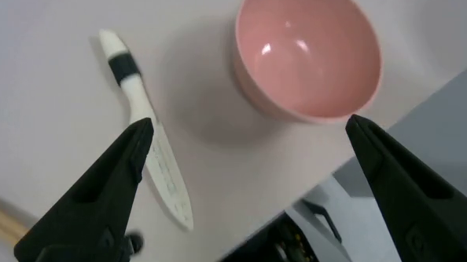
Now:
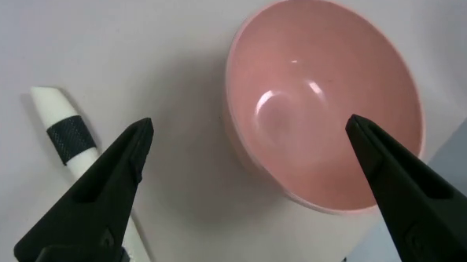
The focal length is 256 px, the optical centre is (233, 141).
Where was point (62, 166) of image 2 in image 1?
[117, 88]
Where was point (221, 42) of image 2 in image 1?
[233, 11]
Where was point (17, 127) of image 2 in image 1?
[87, 58]
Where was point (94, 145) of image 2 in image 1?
[138, 74]
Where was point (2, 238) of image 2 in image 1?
[77, 128]
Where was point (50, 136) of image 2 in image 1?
[110, 66]
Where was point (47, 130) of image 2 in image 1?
[108, 61]
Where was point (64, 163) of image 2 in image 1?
[118, 83]
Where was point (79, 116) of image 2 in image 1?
[129, 53]
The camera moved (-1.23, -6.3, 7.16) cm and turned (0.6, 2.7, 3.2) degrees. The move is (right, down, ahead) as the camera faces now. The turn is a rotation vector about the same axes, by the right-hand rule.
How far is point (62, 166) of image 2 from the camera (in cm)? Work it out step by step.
In image 1: (117, 88)
Lens distortion: small
Without the rotation = (117, 88) rotated by (-0.6, -2.7, -3.2) degrees = (100, 97)
Shift in y = 97 − 166 = -69 px
Pixels from centre = 97 − 141 = -44 px
Depth = (focal length × move down − pixels from centre × move ahead) ÷ shift = (256 × (-6.3) − (-44) × 7.16) ÷ (-69) = (-1612.8 − (-315.04)) ÷ (-69) = -1297.76 ÷ (-69) = 18.8 cm
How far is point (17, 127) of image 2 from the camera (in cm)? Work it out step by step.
In image 1: (87, 58)
Lens distortion: small
Without the rotation = (87, 58) rotated by (-0.6, -2.7, -3.2) degrees = (67, 67)
Shift in y = 67 − 127 = -60 px
Pixels from centre = 67 − 141 = -74 px
Depth = (focal length × move down − pixels from centre × move ahead) ÷ shift = (256 × (-6.3) − (-74) × 7.16) ÷ (-60) = (-1612.8 − (-529.84)) ÷ (-60) = -1082.96 ÷ (-60) = 18.0 cm
